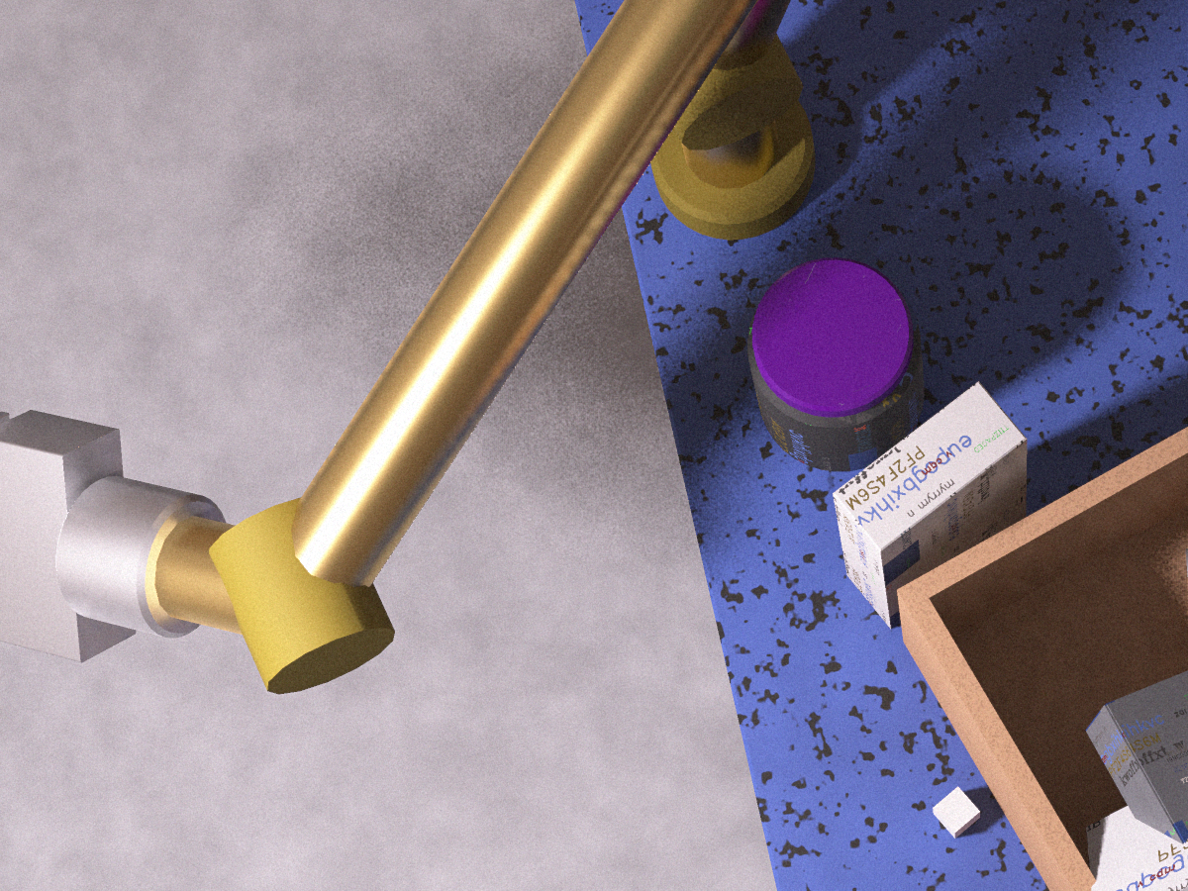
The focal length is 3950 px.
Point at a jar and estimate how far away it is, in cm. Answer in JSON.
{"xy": [837, 363], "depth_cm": 198.7}
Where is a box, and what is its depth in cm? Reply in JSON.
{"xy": [932, 498], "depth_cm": 190.2}
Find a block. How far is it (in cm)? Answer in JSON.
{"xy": [956, 812], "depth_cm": 201.9}
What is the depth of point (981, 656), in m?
2.053
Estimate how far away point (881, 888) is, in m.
2.030
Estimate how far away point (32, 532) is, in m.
1.957
